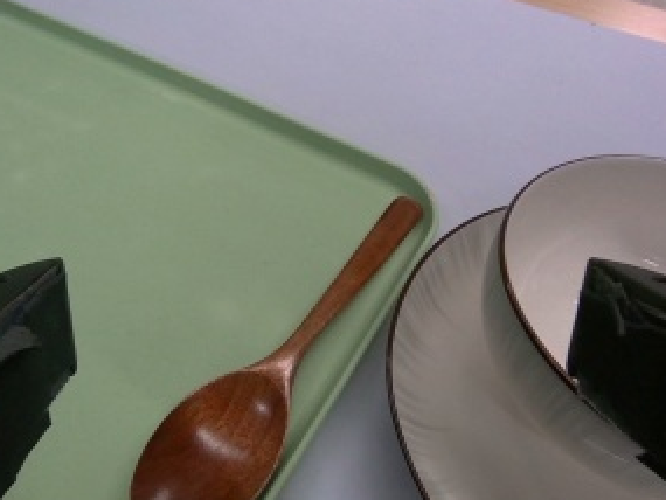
**Question:** Out of the surface at x=618, y=113 and the surface at x=414, y=244, which is closer in?
**Answer:** The surface at x=414, y=244.

**Question:** ok so the surface at x=382, y=391 and the surface at x=410, y=183, which one is further away from the camera in this shot
**Answer:** The surface at x=410, y=183.

**Question:** What's the spatial distance between the surface at x=181, y=332 and the surface at x=618, y=113, in cm?
**Answer:** 29.5 cm.

**Question:** How far off is the surface at x=410, y=183 from the surface at x=197, y=241, in cm?
**Answer:** 11.2 cm.

**Question:** Please estimate how far the surface at x=382, y=391 lies from the surface at x=414, y=244. Report lengths in cm.
**Answer:** 7.4 cm.

**Question:** Give the depth of the surface at x=183, y=295 relative to the camera. Report lengths in cm.
**Answer:** 22.2 cm.

**Question:** Depth to the surface at x=197, y=241, please. Report lengths in cm.
**Answer:** 24.1 cm.

